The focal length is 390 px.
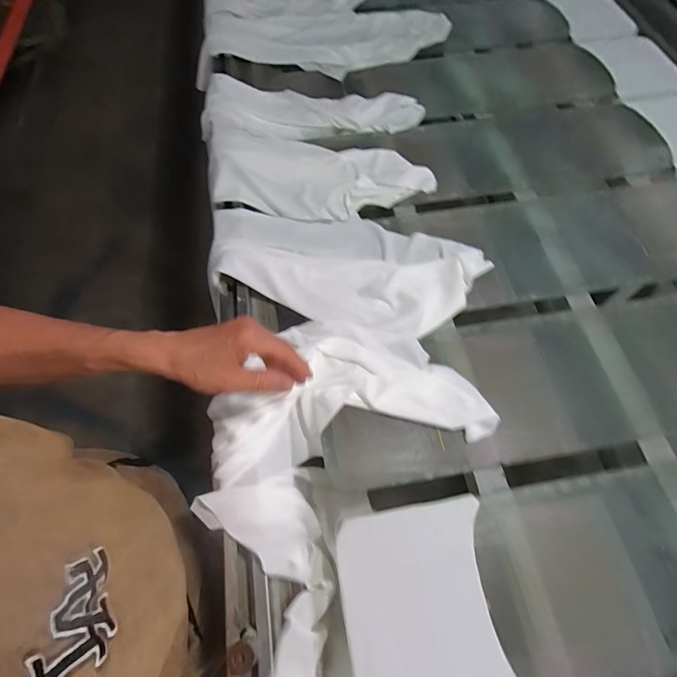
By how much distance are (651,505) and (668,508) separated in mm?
19

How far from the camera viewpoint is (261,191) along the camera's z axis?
0.687 metres

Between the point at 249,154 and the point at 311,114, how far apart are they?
0.620 ft

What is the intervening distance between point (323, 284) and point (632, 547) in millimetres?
514

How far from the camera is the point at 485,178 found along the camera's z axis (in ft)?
2.400

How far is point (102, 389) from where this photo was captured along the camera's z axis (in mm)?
1347

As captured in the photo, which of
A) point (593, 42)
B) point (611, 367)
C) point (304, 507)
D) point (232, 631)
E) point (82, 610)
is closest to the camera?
point (82, 610)

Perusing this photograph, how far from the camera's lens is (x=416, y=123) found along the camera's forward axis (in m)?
0.798

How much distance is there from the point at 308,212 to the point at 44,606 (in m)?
0.618

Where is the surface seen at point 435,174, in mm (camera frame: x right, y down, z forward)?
(182, -306, 733)

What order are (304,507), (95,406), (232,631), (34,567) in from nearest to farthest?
(34,567) < (232,631) < (304,507) < (95,406)

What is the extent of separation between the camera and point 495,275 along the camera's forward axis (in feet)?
2.059

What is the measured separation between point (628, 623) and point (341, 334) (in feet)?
1.518

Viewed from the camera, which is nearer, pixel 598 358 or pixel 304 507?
pixel 304 507

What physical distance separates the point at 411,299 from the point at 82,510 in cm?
46.2

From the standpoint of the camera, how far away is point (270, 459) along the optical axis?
48.8 centimetres

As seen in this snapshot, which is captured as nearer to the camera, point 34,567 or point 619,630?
point 34,567

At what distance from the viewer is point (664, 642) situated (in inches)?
16.36

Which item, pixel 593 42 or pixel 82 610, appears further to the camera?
pixel 593 42

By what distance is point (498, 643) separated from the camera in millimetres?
423

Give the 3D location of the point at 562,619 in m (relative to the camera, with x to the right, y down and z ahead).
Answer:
(0.246, 0.308, 0.429)

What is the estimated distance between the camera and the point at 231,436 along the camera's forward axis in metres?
0.467

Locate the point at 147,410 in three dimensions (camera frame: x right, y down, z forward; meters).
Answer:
(-0.675, 0.252, 1.382)
